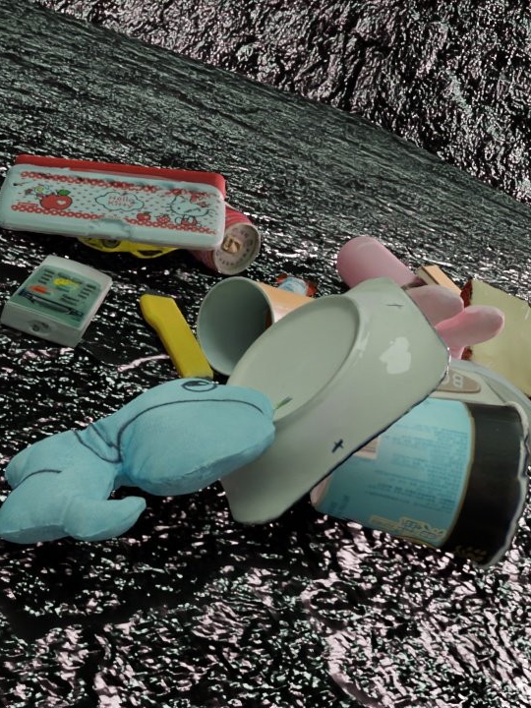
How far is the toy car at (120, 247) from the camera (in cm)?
87.6
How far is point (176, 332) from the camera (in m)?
0.715
